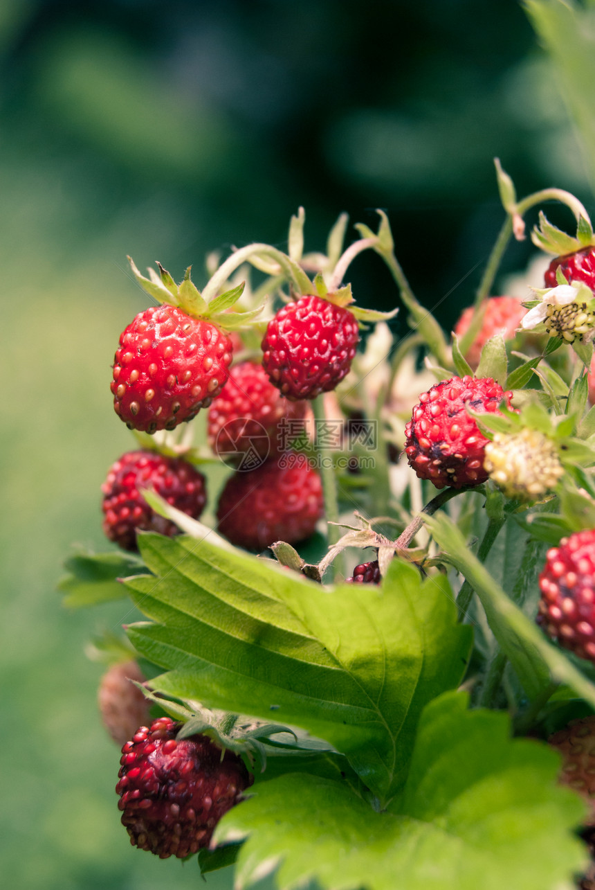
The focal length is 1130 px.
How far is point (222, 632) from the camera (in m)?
0.112
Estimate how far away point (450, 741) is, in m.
0.103
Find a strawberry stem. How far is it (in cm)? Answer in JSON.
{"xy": [326, 481], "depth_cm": 13.7}
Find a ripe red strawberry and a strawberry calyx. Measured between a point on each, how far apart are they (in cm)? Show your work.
Ripe red strawberry: at (176, 789), depth ~ 11.4 cm
Strawberry calyx: at (239, 731), depth ~ 11.7 cm
Gap in the image plane ~ 0.8 cm
Depth gap = 11.7 - 11.4 = 0.3 cm
Straight-line distance = sqrt(gap in the image plane**2 + depth gap**2) = sqrt(0.8**2 + 0.3**2) = 0.9 cm
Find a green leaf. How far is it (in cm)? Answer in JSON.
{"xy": [301, 646], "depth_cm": 11.0}
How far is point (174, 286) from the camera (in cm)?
12.5
